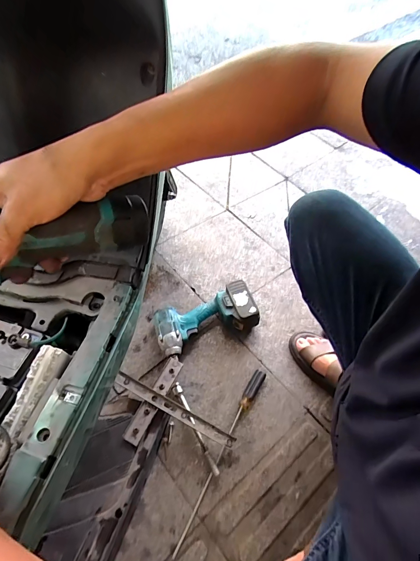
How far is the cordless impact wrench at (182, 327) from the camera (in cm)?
79.4
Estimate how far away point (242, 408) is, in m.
0.646
